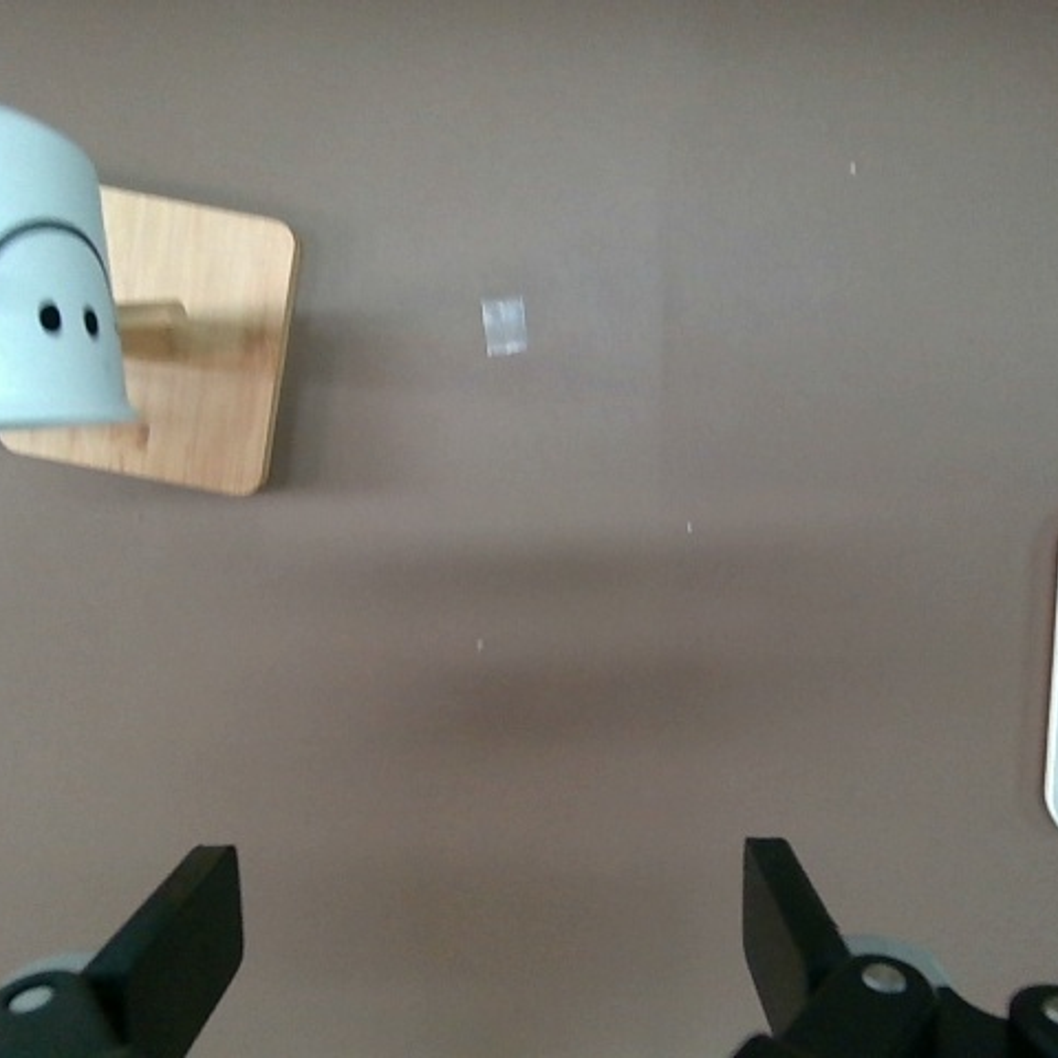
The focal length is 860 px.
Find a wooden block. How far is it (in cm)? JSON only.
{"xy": [203, 362], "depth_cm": 49.9}
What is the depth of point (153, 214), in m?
0.489
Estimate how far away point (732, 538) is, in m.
0.516
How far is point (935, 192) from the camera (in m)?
0.484
